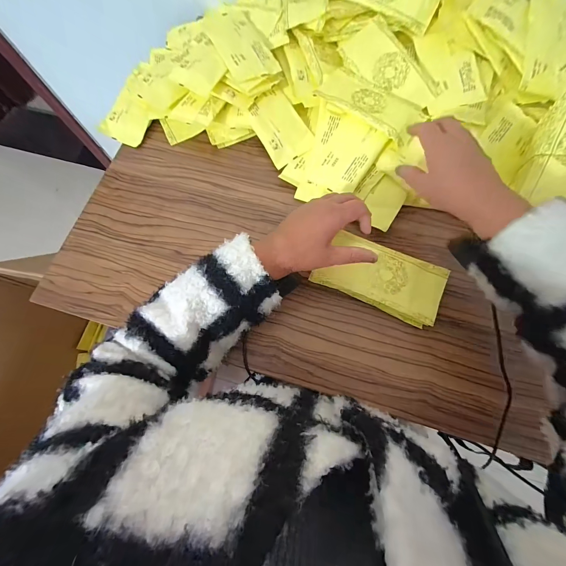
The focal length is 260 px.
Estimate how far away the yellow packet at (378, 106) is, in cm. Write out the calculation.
Endpoints: (325, 75), (410, 125)
Real size ≈ 16.2 cm
Size in pixels = √((410 − 325)² + (125 − 75)²) = 99 px
Distance from the camera = focal length × real size / size in pixels = 260 × 16.2 / 99 = 42.5 cm
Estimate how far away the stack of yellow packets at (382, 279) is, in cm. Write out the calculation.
Endpoints: (309, 274), (435, 321)
Real size ≈ 19.2 cm
Size in pixels = √((435 − 309)² + (321 − 274)²) = 134 px
Distance from the camera = focal length × real size / size in pixels = 260 × 19.2 / 134 = 37.3 cm
